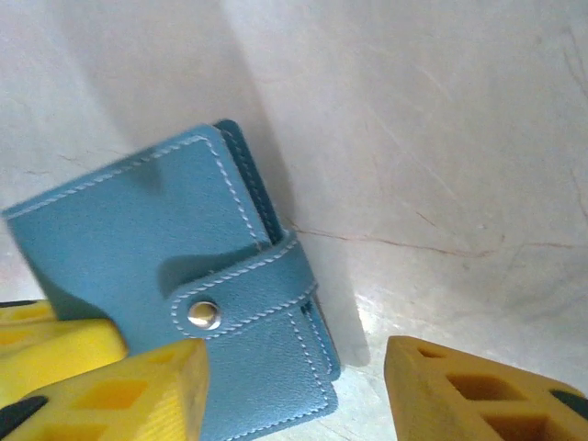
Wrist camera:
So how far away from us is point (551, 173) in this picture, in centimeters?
9.1 centimeters
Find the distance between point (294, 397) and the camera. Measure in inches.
4.8 inches
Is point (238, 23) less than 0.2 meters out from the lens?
yes
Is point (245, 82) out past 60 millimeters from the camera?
yes
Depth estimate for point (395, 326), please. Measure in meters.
0.123 meters
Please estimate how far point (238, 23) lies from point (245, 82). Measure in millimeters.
20 millimeters
